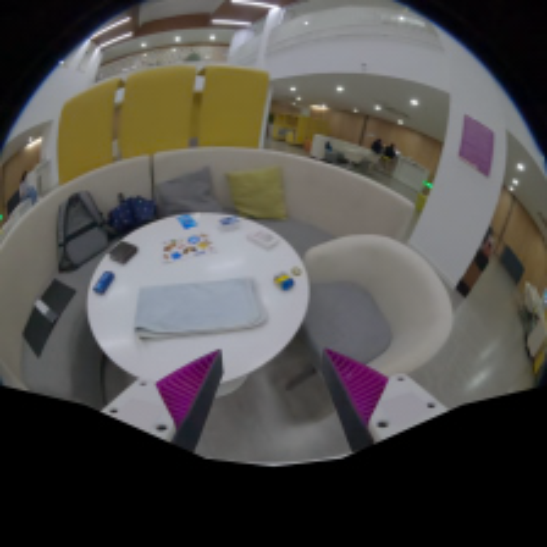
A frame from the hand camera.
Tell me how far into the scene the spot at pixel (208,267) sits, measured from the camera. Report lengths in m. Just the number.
0.729
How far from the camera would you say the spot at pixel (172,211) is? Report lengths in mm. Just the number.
1325
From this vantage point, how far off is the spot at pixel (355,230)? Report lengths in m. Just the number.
1.440
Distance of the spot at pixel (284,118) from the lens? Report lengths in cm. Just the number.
724.5
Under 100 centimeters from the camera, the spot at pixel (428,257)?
Nope
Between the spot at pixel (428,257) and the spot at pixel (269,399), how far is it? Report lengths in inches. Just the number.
119.6
